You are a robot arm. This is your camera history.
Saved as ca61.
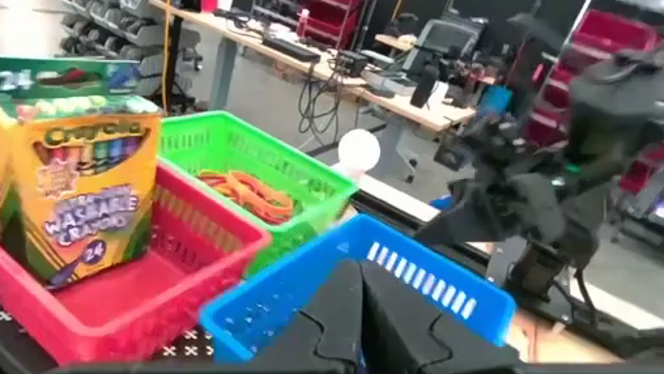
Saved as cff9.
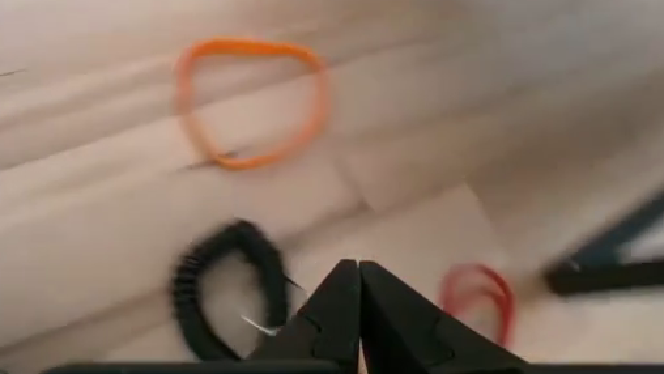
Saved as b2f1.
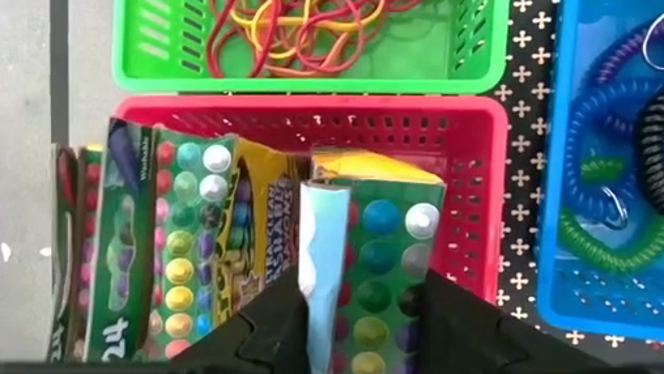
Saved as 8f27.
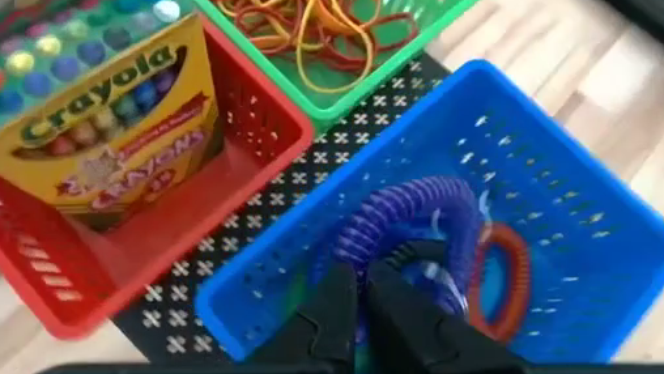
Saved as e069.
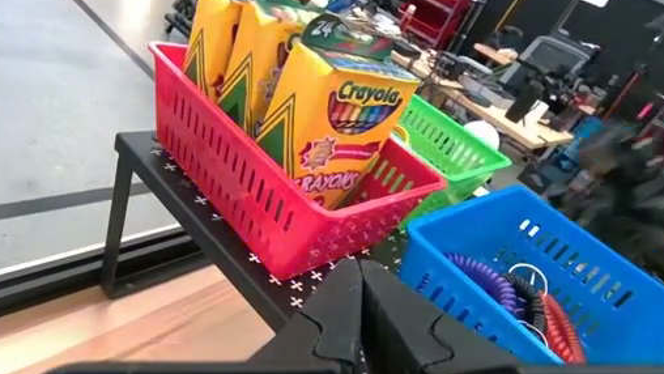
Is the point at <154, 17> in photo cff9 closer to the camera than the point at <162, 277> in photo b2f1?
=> no
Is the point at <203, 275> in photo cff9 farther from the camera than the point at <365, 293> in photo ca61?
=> yes
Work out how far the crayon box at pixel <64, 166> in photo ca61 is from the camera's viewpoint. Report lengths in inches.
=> approx. 8 inches
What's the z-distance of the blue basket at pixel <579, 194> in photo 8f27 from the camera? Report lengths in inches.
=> approx. 7 inches
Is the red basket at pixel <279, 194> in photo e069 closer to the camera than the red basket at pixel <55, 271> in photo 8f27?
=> no
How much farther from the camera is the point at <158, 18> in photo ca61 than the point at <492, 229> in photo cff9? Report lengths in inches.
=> 93 inches
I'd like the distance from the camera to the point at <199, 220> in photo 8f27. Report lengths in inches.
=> approx. 8 inches
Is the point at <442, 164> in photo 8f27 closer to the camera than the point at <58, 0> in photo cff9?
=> no
